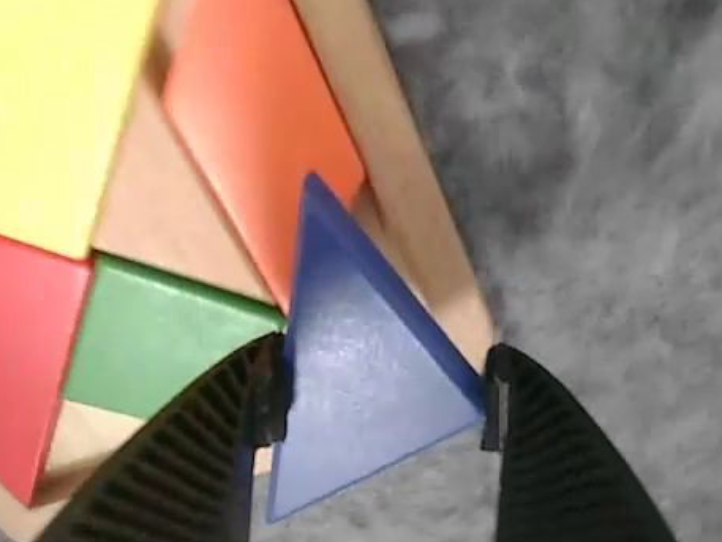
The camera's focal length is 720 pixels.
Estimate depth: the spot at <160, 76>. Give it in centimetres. 12.2
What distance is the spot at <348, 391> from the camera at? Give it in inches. 4.7
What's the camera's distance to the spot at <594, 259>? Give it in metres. 0.146
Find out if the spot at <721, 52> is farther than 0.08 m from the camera Yes.
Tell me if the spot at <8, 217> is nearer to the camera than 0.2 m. Yes.
